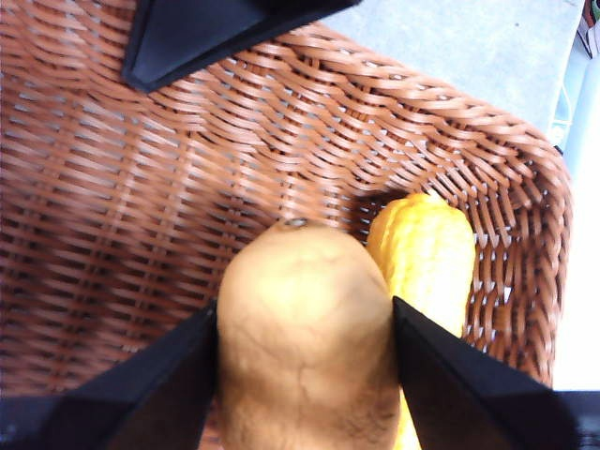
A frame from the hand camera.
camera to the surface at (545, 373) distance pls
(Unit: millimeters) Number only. 186
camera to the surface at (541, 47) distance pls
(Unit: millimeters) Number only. 301
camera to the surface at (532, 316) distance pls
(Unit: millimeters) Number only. 193
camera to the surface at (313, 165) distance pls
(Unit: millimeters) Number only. 206
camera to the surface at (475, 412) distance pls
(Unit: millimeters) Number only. 80
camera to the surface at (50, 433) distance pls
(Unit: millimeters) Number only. 55
